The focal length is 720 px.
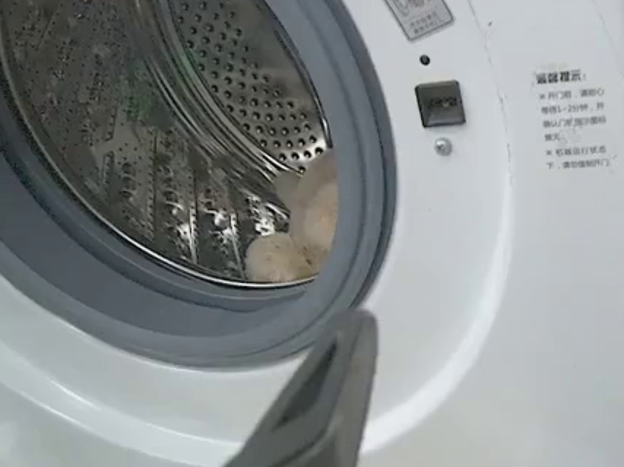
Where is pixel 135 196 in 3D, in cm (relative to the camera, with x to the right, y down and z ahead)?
(-14.2, -3.0, 65.3)

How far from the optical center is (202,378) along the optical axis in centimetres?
53.8

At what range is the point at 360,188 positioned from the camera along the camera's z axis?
39.4 cm

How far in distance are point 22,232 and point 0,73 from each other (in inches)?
4.49

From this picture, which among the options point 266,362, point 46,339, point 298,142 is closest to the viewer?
point 266,362

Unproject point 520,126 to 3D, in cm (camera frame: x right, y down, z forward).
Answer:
(9.4, -5.0, 32.0)

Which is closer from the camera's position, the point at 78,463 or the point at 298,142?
the point at 78,463

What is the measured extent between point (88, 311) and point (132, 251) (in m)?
0.077

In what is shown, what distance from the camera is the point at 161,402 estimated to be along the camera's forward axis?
56.9 cm

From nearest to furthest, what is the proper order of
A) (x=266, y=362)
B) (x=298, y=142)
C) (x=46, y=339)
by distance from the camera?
(x=266, y=362), (x=46, y=339), (x=298, y=142)

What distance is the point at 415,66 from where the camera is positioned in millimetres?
352

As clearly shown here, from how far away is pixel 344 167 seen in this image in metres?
0.391

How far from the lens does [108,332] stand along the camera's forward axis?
1.824 feet

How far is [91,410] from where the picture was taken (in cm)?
60.0

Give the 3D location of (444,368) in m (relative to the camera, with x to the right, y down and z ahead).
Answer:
(0.078, 0.081, 0.425)

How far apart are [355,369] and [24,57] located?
21.72 inches

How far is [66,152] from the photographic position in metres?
0.620

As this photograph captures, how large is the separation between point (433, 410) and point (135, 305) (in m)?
0.248

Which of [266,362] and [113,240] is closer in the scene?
[266,362]

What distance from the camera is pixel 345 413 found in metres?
0.092

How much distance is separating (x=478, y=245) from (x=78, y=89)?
14.52 inches

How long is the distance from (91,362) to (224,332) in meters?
0.125

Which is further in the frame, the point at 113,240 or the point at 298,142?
the point at 298,142
